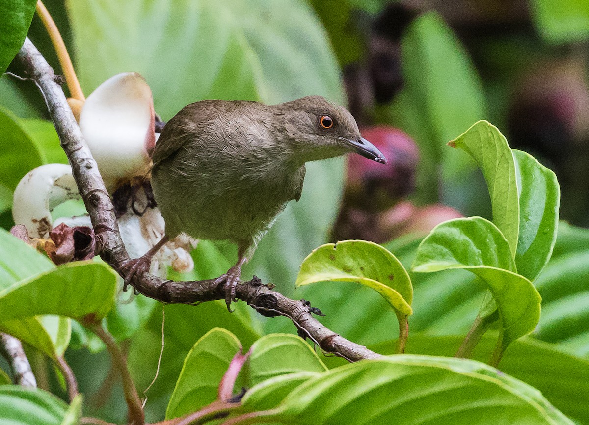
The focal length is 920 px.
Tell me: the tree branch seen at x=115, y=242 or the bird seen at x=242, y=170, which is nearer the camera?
The tree branch
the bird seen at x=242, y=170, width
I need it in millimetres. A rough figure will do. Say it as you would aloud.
Forty-eight millimetres
